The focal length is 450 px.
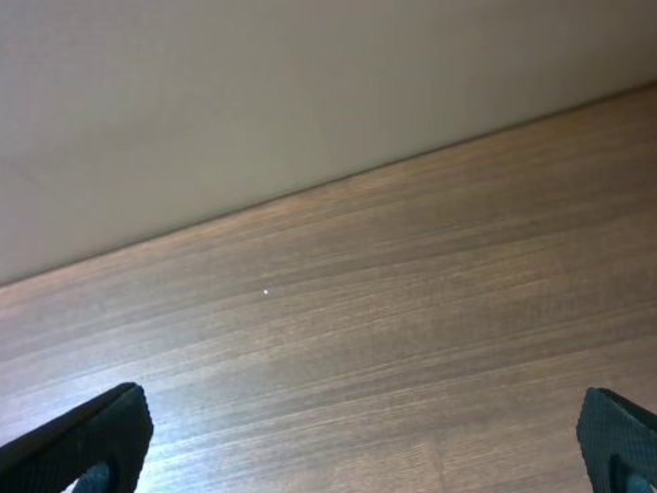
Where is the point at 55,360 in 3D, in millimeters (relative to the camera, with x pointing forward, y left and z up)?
(513, 299, -126)

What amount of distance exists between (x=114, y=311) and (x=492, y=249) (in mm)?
422

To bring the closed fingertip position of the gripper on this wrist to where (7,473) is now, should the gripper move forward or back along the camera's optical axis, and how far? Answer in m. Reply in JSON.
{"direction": "back", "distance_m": 0.032}

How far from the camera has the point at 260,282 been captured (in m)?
0.492

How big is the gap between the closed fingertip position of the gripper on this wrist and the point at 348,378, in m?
0.348

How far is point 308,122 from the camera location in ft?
1.407

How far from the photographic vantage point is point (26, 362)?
520mm

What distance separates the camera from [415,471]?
1.256 feet

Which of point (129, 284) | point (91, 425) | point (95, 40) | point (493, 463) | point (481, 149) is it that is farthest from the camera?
point (129, 284)

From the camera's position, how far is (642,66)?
44.9 cm

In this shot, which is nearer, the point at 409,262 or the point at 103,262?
the point at 409,262

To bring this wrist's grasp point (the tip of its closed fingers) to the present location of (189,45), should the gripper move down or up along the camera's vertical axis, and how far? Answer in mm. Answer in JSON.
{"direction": "up", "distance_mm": 181}

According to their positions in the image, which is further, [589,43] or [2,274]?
[2,274]

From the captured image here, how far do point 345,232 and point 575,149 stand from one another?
27.0 cm

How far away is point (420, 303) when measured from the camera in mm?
441

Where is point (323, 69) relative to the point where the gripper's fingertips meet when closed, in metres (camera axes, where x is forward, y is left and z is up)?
(0.279, 0.011, 0.184)

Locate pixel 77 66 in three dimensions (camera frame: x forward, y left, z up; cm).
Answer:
(33.2, 17.9, 12.9)

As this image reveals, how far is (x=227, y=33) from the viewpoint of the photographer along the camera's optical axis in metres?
0.328

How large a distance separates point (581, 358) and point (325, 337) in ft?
0.795

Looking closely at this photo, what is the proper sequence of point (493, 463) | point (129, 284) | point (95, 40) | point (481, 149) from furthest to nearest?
point (129, 284) → point (481, 149) → point (493, 463) → point (95, 40)

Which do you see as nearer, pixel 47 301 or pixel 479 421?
pixel 479 421

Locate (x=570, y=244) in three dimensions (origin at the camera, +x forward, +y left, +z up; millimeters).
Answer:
(429, -245, 2)

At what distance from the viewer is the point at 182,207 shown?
1.685 ft

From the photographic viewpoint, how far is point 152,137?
0.408 m

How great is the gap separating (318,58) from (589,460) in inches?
13.58

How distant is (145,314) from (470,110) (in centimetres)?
41.8

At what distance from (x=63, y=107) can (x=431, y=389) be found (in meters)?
0.390
